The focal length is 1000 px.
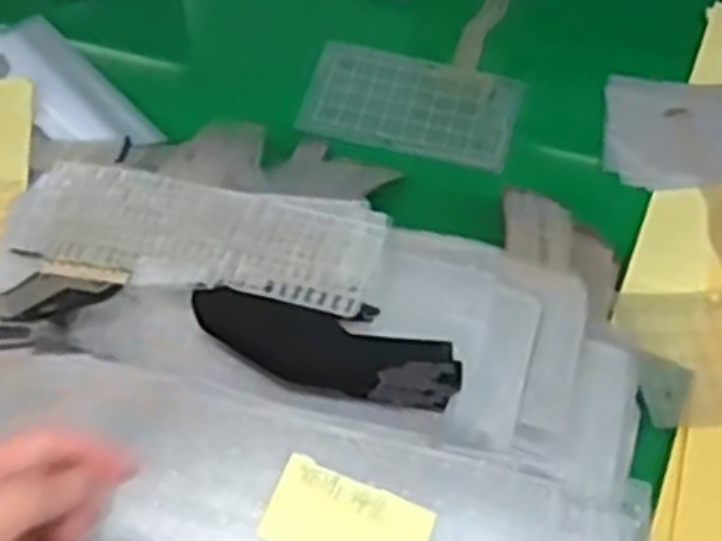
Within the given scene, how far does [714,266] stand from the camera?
0.793 meters

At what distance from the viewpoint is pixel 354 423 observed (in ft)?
1.889

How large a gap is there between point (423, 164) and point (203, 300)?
0.982 feet

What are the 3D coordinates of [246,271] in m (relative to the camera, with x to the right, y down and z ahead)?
(-0.072, 0.001, 0.633)

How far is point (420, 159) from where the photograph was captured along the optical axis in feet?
2.811

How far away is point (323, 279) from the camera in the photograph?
63.2cm

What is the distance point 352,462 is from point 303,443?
2.9cm

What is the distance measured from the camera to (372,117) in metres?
0.881

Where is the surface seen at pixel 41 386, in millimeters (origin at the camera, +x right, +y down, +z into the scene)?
(-193, 70, 606)

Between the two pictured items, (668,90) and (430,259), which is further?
(668,90)

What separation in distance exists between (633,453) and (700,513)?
0.200 ft

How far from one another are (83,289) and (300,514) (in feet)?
0.717

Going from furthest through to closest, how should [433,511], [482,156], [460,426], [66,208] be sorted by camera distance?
[482,156] → [66,208] → [460,426] → [433,511]

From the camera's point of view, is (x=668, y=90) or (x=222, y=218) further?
(x=668, y=90)

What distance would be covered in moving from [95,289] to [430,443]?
23.9cm

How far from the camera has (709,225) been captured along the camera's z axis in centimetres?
81.7

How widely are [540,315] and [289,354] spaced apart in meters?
0.172

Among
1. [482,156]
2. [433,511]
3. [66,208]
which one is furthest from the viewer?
[482,156]

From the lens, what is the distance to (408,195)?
0.862 metres

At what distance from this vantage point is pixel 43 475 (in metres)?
0.424

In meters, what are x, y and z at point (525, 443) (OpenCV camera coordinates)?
(0.104, 0.109, 0.635)

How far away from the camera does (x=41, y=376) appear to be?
609mm

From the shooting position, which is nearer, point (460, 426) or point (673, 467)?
point (460, 426)
